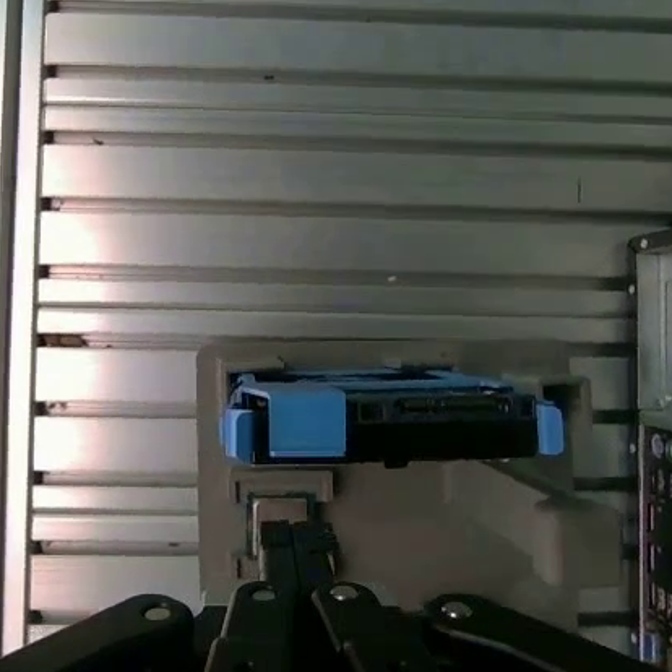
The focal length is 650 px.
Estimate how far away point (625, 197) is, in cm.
38.8
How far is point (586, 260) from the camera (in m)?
0.385
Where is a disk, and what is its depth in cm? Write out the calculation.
Location: (385, 413)
Opposite edges: (224, 418), (564, 418)
Size in pixels = 564 - 224 = 340 px
Physical size ~ 11.3 cm
Distance = focal length * physical size / size in pixels = 650 * 11.3 / 340 = 21.6 cm
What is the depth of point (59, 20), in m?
0.385
